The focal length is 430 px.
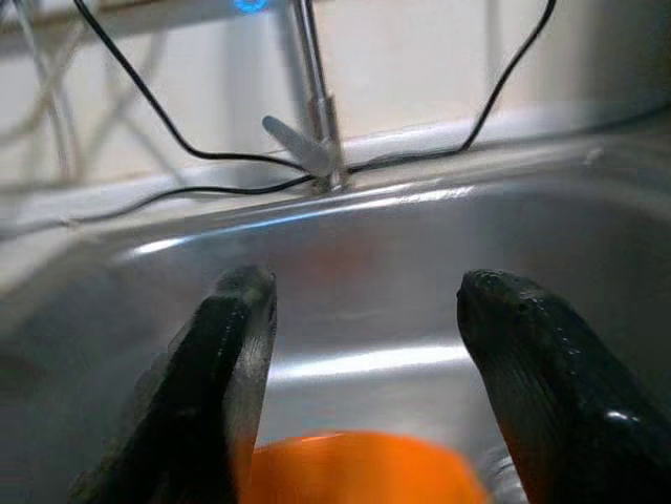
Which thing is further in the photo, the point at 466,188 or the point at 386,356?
the point at 386,356

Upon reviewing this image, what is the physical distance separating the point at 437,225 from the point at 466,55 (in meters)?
0.18

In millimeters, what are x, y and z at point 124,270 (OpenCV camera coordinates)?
(-185, 21, 377)

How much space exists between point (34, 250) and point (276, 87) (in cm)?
29.1

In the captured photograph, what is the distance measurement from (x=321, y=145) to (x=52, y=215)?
1.082 ft

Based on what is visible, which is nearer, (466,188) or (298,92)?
(466,188)

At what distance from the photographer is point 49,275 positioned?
1.161 feet

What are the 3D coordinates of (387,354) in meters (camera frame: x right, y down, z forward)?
(0.057, 0.113, 0.447)

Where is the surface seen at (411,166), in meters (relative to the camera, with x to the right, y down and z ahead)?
(0.083, -0.086, 0.453)

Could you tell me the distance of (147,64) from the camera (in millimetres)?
436

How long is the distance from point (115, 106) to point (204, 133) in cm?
9.6

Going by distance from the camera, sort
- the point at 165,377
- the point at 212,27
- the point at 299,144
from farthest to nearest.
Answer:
the point at 212,27 → the point at 299,144 → the point at 165,377

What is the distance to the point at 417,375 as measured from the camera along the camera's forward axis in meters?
0.44

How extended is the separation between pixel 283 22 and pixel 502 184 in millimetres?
264

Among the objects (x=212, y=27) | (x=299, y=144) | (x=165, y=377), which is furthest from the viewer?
(x=212, y=27)

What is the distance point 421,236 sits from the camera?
1.305 feet

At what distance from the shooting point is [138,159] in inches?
18.83

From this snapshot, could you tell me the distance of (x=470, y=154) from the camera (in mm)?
453

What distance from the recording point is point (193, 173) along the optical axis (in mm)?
481

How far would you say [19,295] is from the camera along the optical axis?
323 millimetres

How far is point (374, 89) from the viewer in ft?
1.46

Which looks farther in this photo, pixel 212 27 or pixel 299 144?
pixel 212 27

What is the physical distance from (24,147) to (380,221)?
0.40 metres
